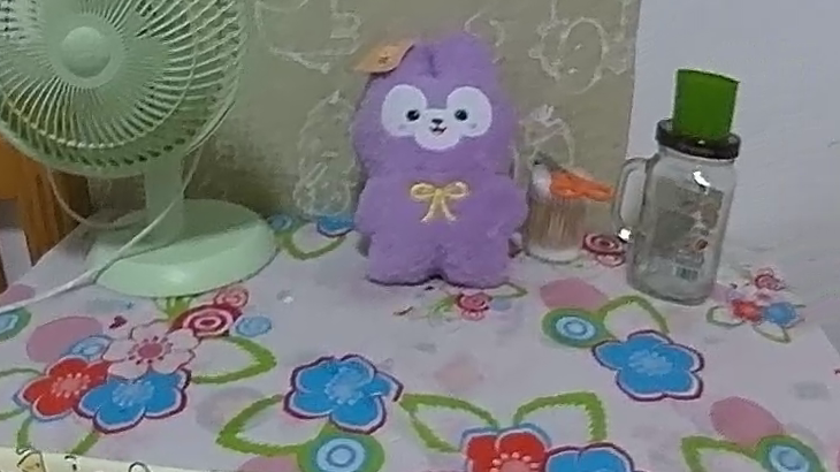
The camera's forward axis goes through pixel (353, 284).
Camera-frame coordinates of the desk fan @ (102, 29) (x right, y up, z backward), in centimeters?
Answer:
(-16.3, 17.9, -42.5)
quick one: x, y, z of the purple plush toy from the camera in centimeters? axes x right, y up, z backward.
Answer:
(7.3, 7.5, -55.5)
